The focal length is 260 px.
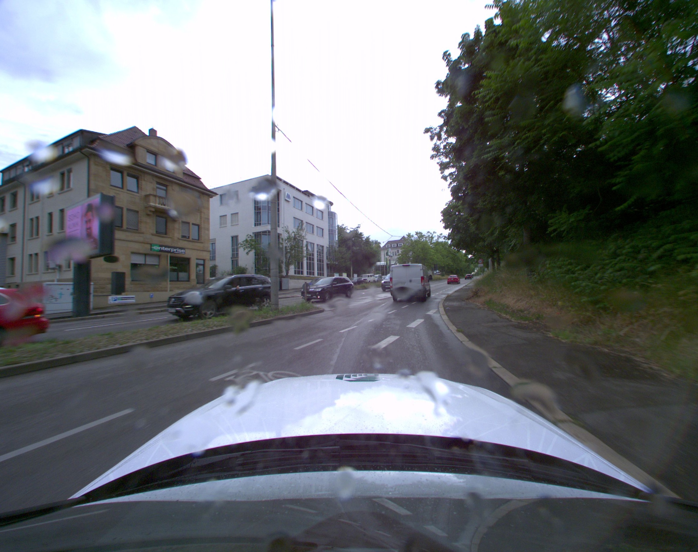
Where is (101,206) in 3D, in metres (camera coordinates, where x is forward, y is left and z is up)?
(12.78, 12.37, 3.30)

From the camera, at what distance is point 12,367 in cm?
431

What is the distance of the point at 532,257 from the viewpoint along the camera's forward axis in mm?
11629

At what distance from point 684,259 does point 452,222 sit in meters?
19.0

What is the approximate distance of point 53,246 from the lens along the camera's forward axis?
2207 centimetres

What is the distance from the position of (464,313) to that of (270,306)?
769cm

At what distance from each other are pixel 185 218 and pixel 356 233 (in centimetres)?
4361

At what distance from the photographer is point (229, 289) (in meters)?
11.0

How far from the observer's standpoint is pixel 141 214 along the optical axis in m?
22.9

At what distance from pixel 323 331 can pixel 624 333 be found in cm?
655

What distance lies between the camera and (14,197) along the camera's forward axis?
85.8 ft

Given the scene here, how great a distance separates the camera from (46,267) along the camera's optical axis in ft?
74.6

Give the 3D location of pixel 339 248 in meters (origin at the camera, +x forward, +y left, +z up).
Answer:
(53.57, 3.03, 5.35)

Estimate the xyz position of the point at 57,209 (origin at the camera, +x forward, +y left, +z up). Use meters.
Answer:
(21.98, 24.95, 5.43)

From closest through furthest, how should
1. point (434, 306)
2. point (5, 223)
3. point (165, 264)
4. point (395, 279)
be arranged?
point (434, 306) < point (395, 279) < point (165, 264) < point (5, 223)

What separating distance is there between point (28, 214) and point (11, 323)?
29.4m

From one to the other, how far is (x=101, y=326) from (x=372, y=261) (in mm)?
59631

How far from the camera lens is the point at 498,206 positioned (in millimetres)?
11275

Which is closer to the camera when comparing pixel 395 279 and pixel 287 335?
pixel 287 335

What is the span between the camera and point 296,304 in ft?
37.2

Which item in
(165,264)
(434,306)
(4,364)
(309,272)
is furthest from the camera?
(309,272)

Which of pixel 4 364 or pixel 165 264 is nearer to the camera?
pixel 4 364
